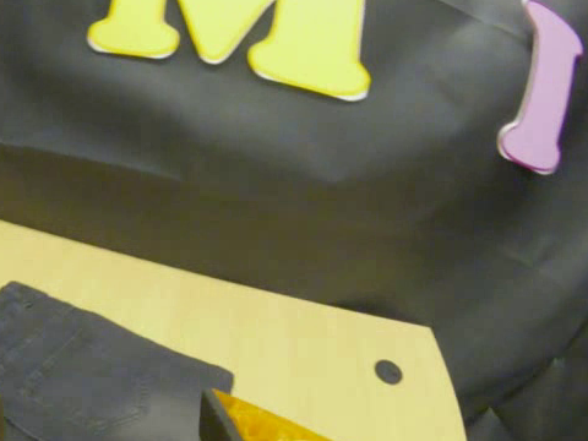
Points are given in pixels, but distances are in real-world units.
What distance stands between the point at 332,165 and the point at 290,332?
0.871 feet

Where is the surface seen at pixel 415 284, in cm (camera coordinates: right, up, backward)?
(21.4, -11.1, -63.2)

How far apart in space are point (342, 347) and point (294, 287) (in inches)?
5.26

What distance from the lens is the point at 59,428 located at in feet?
0.852

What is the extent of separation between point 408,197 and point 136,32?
436mm

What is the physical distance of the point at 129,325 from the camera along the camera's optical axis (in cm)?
44.5

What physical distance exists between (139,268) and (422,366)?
50.2cm

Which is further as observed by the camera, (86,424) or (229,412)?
(86,424)

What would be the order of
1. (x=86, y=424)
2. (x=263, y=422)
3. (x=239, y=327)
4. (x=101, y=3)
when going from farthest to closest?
(x=239, y=327) > (x=101, y=3) > (x=86, y=424) > (x=263, y=422)

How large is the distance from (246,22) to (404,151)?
0.269 m

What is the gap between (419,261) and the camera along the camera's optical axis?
2.000 feet

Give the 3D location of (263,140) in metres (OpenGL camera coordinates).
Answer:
(-0.033, 0.113, -0.492)

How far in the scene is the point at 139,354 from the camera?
0.378 meters

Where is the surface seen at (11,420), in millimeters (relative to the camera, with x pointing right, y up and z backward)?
(-229, -211, -239)

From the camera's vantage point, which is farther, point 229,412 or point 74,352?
point 74,352

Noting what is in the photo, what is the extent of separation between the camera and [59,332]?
0.346m

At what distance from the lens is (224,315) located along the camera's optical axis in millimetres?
537

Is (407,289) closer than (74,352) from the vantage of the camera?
No

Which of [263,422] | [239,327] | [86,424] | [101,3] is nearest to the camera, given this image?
[263,422]

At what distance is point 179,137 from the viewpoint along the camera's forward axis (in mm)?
478

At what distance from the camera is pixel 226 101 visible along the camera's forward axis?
46.8 cm

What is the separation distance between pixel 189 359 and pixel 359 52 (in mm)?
466

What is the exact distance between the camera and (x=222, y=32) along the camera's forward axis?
16.98 inches
